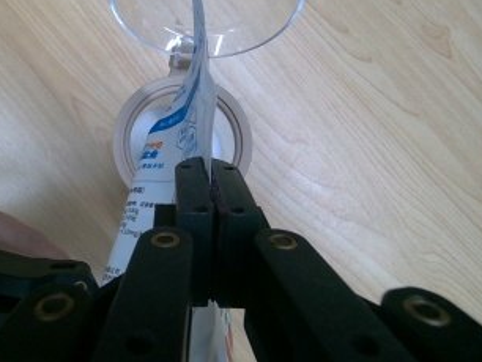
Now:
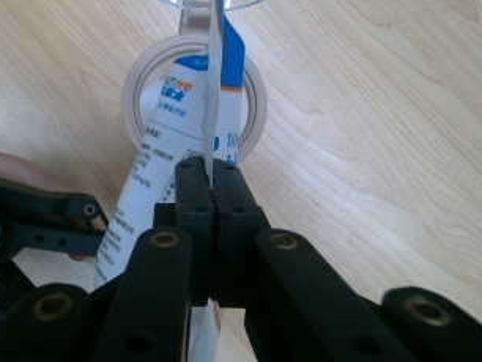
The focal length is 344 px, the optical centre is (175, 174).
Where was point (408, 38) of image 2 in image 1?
[387, 72]
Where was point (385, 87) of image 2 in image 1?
[365, 118]
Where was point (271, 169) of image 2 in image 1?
[256, 196]
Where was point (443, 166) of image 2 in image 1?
[419, 194]
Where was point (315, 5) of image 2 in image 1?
[301, 39]
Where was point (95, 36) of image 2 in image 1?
[87, 64]
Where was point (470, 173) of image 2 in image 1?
[443, 202]
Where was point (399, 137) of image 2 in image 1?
[378, 167]
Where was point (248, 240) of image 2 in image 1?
on the gripper
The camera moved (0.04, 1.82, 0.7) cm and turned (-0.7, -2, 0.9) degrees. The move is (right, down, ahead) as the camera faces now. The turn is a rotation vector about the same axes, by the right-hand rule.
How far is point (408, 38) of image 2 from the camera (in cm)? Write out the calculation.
Match in image 1: (387, 72)
Lens distortion: small
Without the rotation = (387, 72) rotated by (0.7, 2, -0.9) degrees = (403, 62)
Shift in y = 62 - 38 = 24 px
Pixels from centre = 62 - 174 = -112 px
Depth = (focal length × move down - pixels from centre × move ahead) / shift = (344 × 1.82 - (-112) × 0.7) / 24 = (626.08 - (-78.4)) / 24 = 704.48 / 24 = 29.4 cm
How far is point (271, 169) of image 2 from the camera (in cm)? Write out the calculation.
Match in image 1: (256, 196)
Lens distortion: small
Without the rotation = (256, 196) rotated by (0.7, 2, -0.9) degrees = (269, 191)
Shift in y = 191 - 169 = 22 px
Pixels from centre = 191 - 174 = 17 px
Depth = (focal length × move down - pixels from centre × move ahead) / shift = (344 × 1.82 - 17 × 0.7) / 22 = (626.08 - 11.9) / 22 = 614.18 / 22 = 27.9 cm
